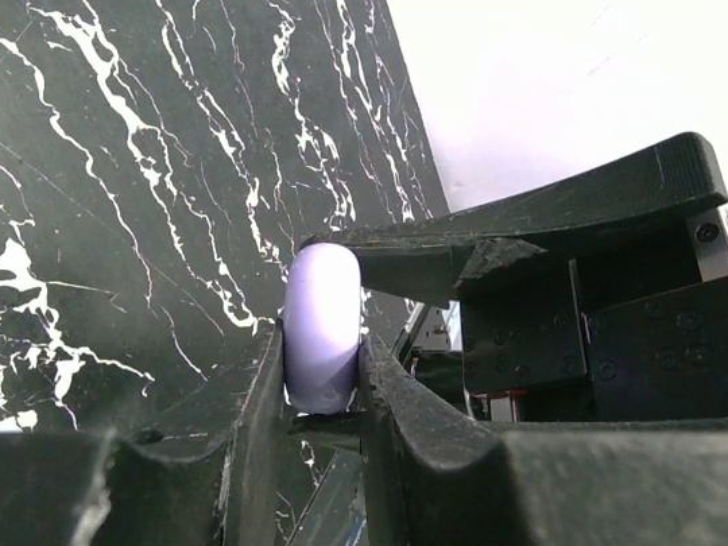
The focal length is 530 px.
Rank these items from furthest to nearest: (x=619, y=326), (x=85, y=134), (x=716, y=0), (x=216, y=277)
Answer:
(x=716, y=0), (x=216, y=277), (x=85, y=134), (x=619, y=326)

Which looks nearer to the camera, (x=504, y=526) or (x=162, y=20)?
(x=504, y=526)

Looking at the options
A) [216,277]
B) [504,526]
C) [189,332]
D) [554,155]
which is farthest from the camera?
[554,155]

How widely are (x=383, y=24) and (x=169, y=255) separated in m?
0.392

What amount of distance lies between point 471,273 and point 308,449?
23.4 centimetres

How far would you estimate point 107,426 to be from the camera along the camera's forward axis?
23.6 centimetres

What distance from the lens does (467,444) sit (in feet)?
0.236

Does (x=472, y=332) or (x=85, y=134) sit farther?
(x=85, y=134)

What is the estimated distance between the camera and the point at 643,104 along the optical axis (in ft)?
1.894

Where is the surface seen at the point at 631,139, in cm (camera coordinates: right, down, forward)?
(29.5, -14.8, 60.1)

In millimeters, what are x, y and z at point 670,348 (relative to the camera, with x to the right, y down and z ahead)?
(87, 21, 155)

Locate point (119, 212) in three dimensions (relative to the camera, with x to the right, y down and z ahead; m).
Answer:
(-0.121, -0.030, 0.252)

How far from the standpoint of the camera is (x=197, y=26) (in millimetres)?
312

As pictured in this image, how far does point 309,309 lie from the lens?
0.434 ft

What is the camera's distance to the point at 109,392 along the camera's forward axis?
0.238 metres

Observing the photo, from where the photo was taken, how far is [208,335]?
29.7cm

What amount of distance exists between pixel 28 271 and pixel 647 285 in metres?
0.234

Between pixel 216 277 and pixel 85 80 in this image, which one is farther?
pixel 216 277

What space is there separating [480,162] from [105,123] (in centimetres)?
50.4

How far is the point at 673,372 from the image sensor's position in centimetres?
15.3

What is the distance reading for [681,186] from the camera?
15.2cm

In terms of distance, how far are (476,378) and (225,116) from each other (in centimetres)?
22.7

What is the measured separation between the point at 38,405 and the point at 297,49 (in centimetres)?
31.2
